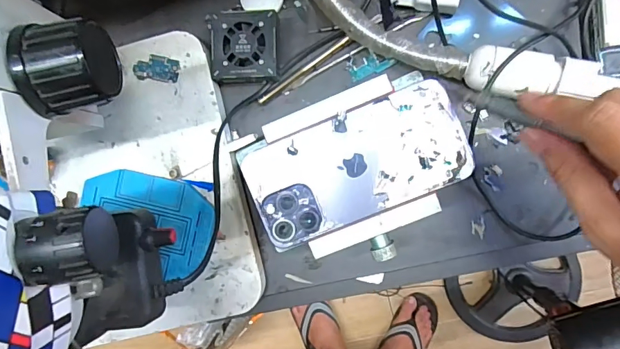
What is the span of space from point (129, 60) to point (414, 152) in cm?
25.3

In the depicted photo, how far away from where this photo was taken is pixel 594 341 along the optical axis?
0.600 meters

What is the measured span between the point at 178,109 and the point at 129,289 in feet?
0.554

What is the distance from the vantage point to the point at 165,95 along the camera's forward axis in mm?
369

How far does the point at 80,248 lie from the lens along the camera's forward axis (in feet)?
0.548

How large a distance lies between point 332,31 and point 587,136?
227mm

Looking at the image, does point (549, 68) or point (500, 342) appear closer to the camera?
point (549, 68)

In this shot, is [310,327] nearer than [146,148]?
No

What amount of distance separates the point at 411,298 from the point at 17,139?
1.033 meters

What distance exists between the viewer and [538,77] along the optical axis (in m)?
0.333

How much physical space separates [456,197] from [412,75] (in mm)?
112

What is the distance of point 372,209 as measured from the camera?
0.316m

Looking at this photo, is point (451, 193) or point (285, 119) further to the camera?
point (451, 193)

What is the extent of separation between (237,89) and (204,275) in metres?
0.169

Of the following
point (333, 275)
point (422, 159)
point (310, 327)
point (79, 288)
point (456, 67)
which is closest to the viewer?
point (79, 288)

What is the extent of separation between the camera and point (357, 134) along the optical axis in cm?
31.5

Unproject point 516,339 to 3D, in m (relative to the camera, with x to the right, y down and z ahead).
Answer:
(0.513, 0.411, 1.089)

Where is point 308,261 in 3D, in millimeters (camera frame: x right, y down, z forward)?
(-2, 80, 390)

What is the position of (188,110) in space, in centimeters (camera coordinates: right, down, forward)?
(-10.6, -5.6, 37.1)

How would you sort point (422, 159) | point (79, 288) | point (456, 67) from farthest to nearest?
1. point (456, 67)
2. point (422, 159)
3. point (79, 288)

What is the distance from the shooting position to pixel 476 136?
38.0 cm

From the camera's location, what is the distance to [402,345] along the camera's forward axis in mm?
1063

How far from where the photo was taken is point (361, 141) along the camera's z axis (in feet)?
1.036
